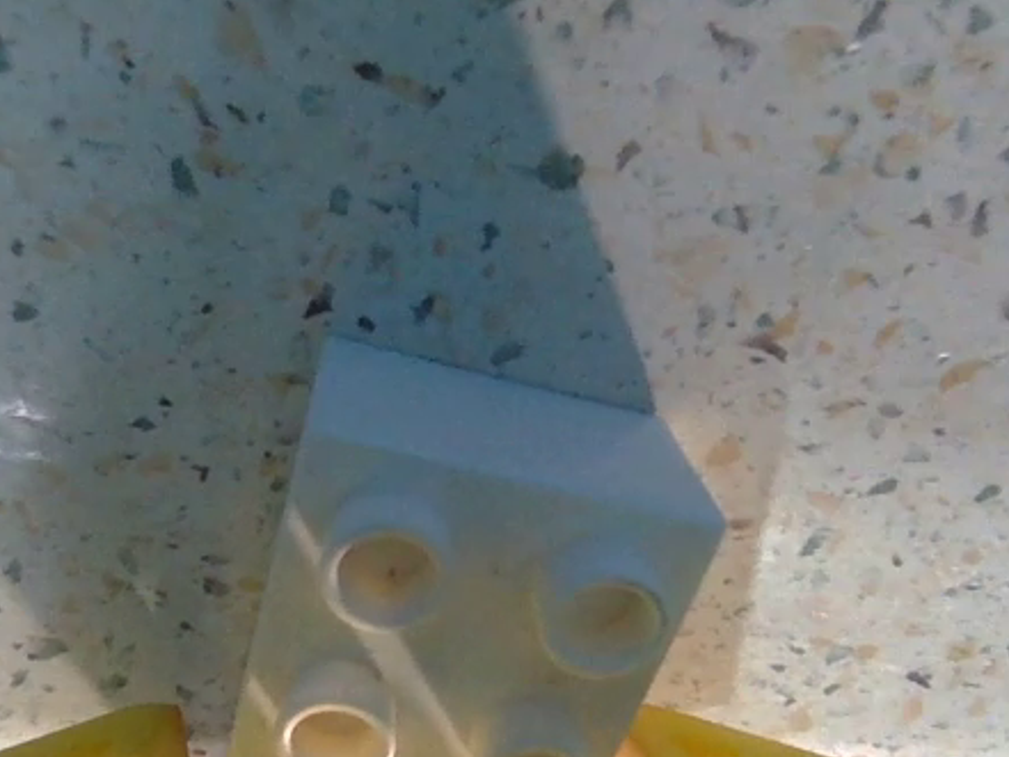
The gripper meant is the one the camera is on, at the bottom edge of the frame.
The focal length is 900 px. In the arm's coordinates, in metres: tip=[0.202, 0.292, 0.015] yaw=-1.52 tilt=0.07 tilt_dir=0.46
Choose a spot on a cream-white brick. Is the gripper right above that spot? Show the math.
Cream-white brick: pixel (454, 639)
Going straight down, the gripper lands at: (389, 751)
Gap right in the image ≈ 0.006 m
Gap up in the image ≈ 0.026 m
Image right, in the arm's axes = (cos(yaw), sin(yaw)) = (cos(-1.52), sin(-1.52)) = (0.051, -0.999)
Image up, in the arm's axes = (-sin(yaw), cos(yaw)) = (0.999, 0.051)
Move = gap right · image right + gap up · image up = 0.006 · (0.051, -0.999) + 0.026 · (0.999, 0.051) = (0.026, -0.005) m
Target = tip + move = (0.202, 0.292) + (0.026, -0.005) = (0.228, 0.287) m
Length of the move = √(0.026² + (-0.005)²) = 0.026 m
Lined up (within 0.02 m)? 0.026 ≥ 0.02, so no
